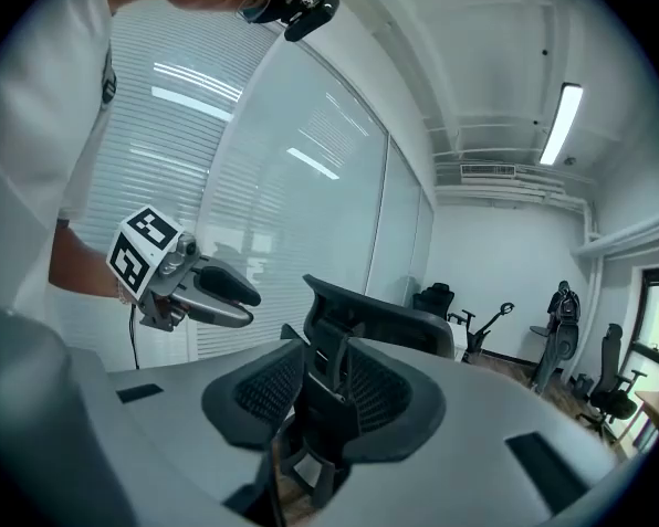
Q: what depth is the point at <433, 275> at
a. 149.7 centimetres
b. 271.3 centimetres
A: b
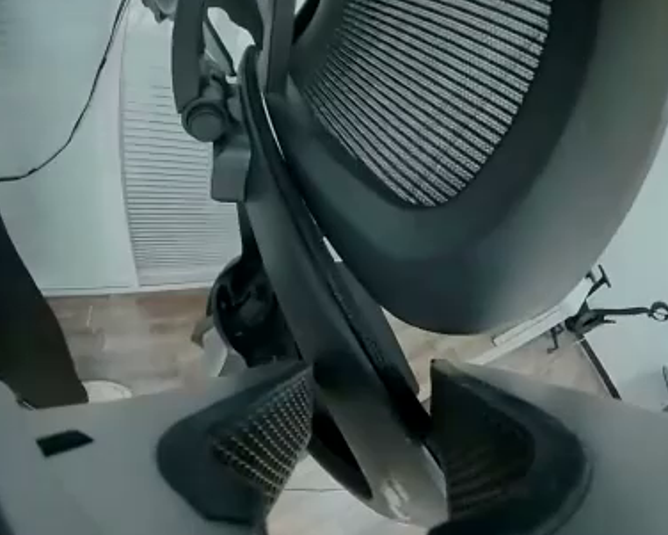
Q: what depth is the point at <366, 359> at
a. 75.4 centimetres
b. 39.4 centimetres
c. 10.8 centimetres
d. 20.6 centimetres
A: c
